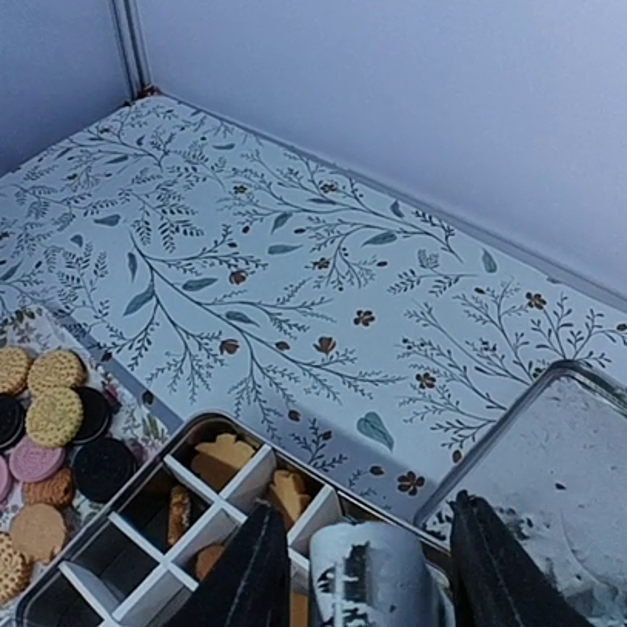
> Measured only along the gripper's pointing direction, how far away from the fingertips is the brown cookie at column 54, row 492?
About 12.8 cm, forward only.
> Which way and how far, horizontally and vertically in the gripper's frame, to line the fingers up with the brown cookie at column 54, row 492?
Move 20.4 cm left and 17.5 cm down.
